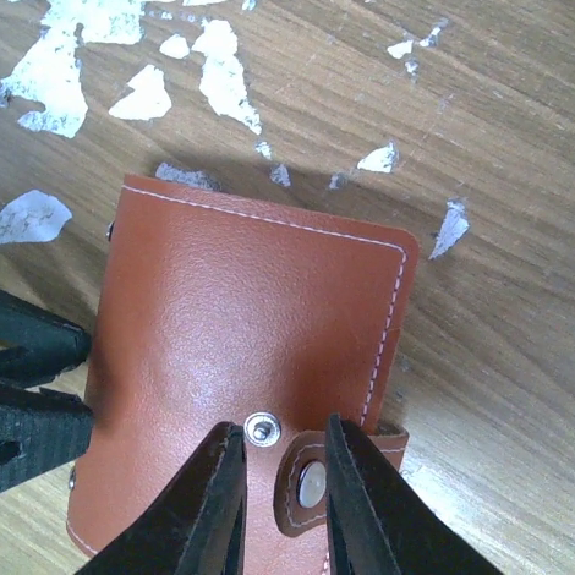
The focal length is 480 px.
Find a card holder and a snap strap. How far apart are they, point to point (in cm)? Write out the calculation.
Card holder: at (233, 343), depth: about 11.1 cm
Snap strap: at (310, 483), depth: about 10.1 cm
Difference across the image: about 3.4 cm
Depth difference = 11.1 - 10.1 = 1.0 cm
Distance = sqrt(difference across the image^2 + depth difference^2) = sqrt(3.4^2 + 1.0^2) = 3.5 cm
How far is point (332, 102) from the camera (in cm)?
11.9
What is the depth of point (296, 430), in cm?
11.0
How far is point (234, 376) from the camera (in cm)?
11.2
